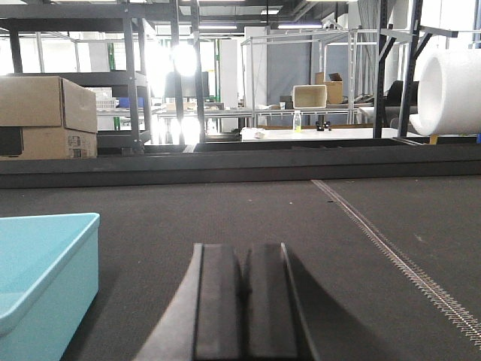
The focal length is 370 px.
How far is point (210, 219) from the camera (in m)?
0.72
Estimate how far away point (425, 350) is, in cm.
35.8
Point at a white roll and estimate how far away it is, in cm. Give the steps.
Pixel: (451, 89)
Endpoints: (444, 50), (444, 134)
Size in the image = 134 − 50 = 84 px
Real size ≈ 26.3 cm
Distance = focal length × real size ÷ size in the image = 370 × 26.3 ÷ 84 = 115.8 cm
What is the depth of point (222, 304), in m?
0.08
